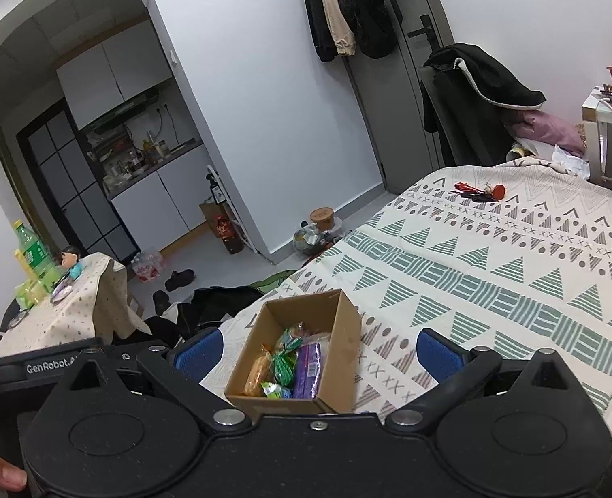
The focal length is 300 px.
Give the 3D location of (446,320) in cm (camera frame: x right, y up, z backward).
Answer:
(22.7, -11.6, -44.6)

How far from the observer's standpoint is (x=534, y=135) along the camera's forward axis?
70.1 centimetres

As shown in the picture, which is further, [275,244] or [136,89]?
[136,89]

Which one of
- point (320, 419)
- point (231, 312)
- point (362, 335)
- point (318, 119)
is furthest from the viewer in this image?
point (318, 119)

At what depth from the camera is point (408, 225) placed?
0.720 metres

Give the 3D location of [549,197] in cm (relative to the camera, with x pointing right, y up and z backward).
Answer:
(59.4, 13.2, -55.8)

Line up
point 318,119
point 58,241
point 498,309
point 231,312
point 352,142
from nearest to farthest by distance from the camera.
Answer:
point 498,309, point 231,312, point 318,119, point 352,142, point 58,241

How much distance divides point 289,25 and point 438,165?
115.7 centimetres

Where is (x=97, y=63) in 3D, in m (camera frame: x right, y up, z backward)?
(-1.884, 1.659, -1.828)

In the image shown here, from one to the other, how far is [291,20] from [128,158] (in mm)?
1961

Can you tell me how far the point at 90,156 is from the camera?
2.337 meters

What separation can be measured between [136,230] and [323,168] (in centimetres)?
177.1

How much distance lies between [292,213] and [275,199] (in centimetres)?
13.8

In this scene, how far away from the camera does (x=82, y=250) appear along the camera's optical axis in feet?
8.328

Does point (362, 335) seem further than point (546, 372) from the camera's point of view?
Yes

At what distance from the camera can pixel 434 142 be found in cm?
144.0

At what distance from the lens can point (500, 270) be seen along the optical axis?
0.472 m

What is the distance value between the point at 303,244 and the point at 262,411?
126.7cm

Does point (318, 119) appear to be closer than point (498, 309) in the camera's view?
No

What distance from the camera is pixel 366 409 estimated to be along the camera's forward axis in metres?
0.374

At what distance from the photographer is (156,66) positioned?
214.3 cm

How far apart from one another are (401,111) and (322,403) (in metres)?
1.598

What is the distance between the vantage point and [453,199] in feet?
2.383
